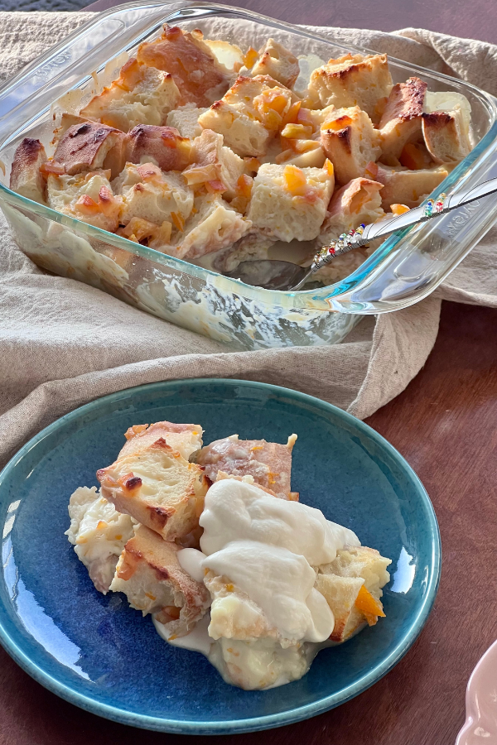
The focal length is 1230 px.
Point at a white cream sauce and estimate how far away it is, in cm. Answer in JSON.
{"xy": [266, 579], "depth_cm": 58.5}
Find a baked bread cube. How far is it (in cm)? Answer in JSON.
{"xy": [160, 583], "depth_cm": 60.6}
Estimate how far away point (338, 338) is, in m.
0.810
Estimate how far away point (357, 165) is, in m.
0.850
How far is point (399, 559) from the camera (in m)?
0.643
